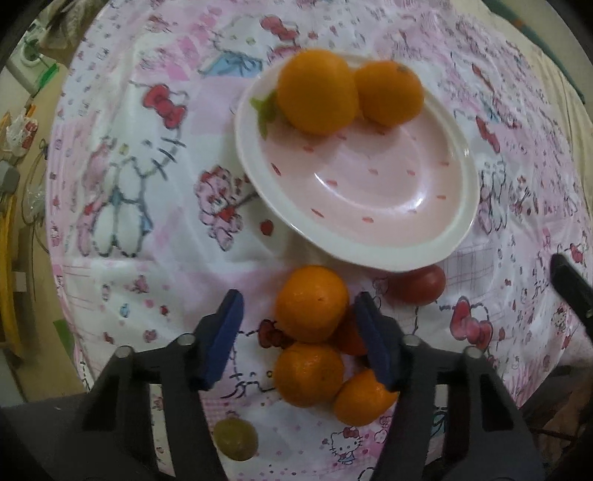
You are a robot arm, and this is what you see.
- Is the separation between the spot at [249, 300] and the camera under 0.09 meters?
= No.
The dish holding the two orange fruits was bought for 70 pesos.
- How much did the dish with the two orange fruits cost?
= 70 pesos
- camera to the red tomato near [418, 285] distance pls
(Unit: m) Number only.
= 0.129
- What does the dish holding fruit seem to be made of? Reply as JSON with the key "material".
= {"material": "glazed ceramic or a similar glossy material"}
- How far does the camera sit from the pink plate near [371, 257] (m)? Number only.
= 0.123
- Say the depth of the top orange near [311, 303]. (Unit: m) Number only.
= 0.110
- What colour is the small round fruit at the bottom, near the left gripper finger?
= It is olive green.
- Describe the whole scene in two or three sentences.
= A black gripper reaches over a surface covered with a cartoon-print cloth, where several orange fruits and a few smaller round fruits are lying. Near the top, a shallow round dish holds two more orange fruits. Some clutter is visible on the floor at the left edge.
